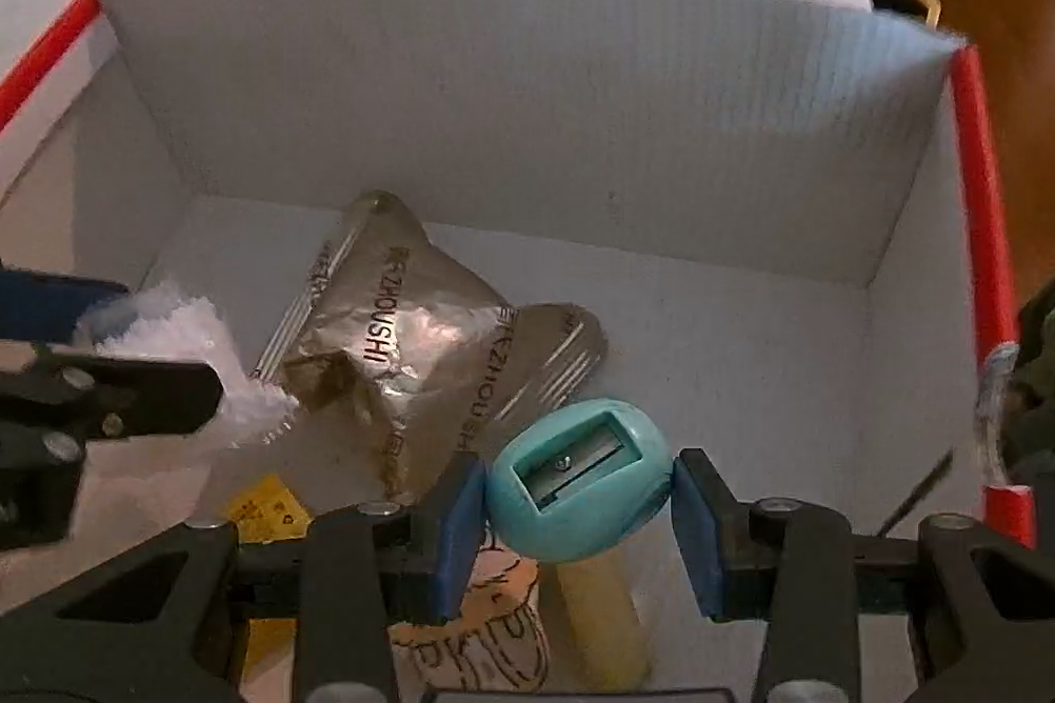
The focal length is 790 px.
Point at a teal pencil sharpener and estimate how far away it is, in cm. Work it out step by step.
Pixel: (588, 471)
Edge pixels: (500, 537), (655, 426)
Apparent size = √((655 − 500)² + (537 − 426)²) = 191 px
Actual size ≈ 3.4 cm
Depth = focal length × actual size / apparent size = 790 × 3.4 / 191 = 14.1 cm
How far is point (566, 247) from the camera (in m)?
0.280
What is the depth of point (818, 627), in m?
0.068
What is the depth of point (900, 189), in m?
0.225
